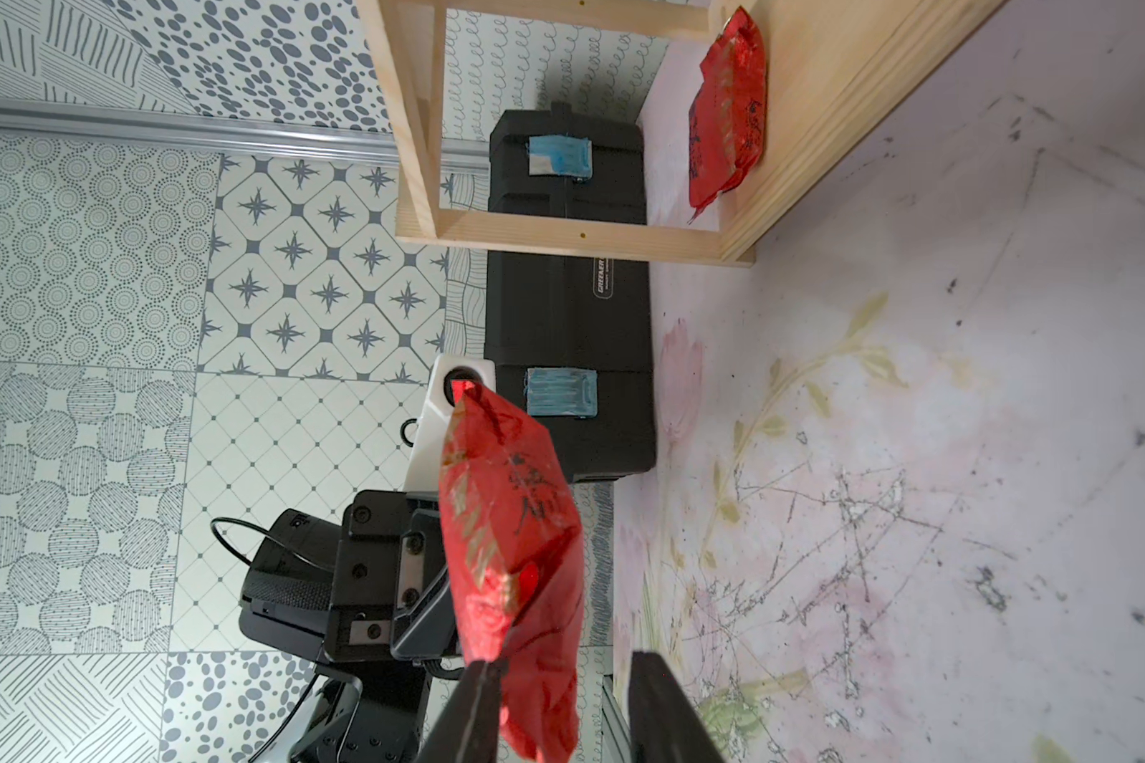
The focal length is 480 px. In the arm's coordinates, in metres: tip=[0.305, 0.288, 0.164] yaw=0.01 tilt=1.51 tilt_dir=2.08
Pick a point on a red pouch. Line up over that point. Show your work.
Red pouch: at (501, 583)
Spot straight below the gripper: (561, 679)
Offset right in the image ≈ 0.009 m (measured in the arm's xy plane; from this camera angle, the point appears left of the landing spot)
Offset up in the image ≈ 0.014 m
Image right, in the arm's axes = (cos(yaw), sin(yaw)) = (cos(0.01), sin(0.01)) = (1.000, 0.010)
Image up, in the arm's axes = (-sin(yaw), cos(yaw)) = (-0.010, 1.000)
Move = offset right · image right + offset up · image up = 0.009 · (1.000, 0.010) + 0.014 · (-0.010, 1.000) = (0.009, 0.014) m
New position = tip + move = (0.305, 0.288) + (0.009, 0.014) = (0.314, 0.302) m
Distance to move = √(0.009² + 0.014²) = 0.017 m
Lined up already (within 0.02 m)? 0.017 < 0.02, so yes
